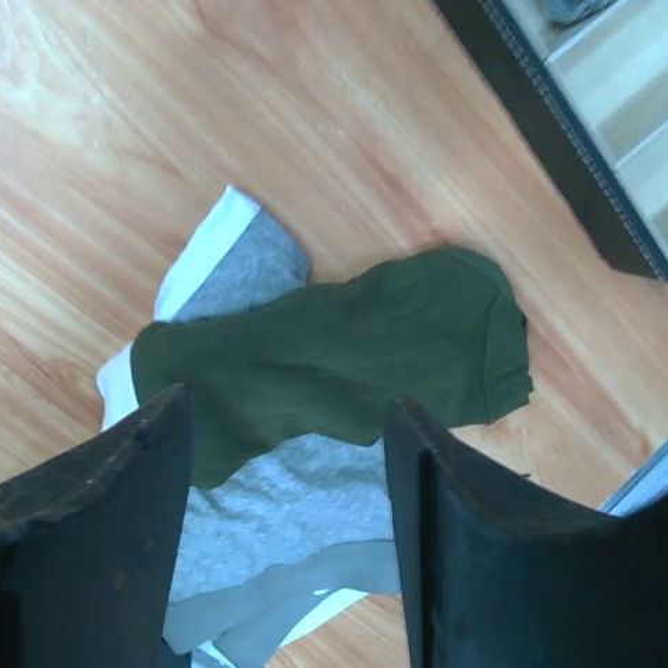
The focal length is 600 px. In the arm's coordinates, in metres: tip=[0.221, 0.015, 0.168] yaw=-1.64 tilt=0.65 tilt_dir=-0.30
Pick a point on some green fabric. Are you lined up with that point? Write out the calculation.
Green fabric: at (294, 368)
Where the gripper would land if lowered vertically: (253, 299)
Error right in the image ≈ 0.017 m
Error up in the image ≈ -0.032 m
Image right, in the arm's axes = (cos(yaw), sin(yaw)) = (cos(-1.64), sin(-1.64)) = (-0.069, -0.998)
Image up, in the arm's axes = (-sin(yaw), cos(yaw)) = (0.998, -0.069)
Move = error right × image right + error up × image up = 0.017 × (-0.069, -0.998) + (-0.032) × (0.998, -0.069) = (-0.033, -0.015) m
Goal = tip + move = (0.221, 0.015) + (-0.033, -0.015) = (0.188, 0.000) m
Distance to move = √((-0.033)² + (-0.015)²) = 0.036 m
Lined up (within 0.02 m)? 0.036 ≥ 0.02, so no
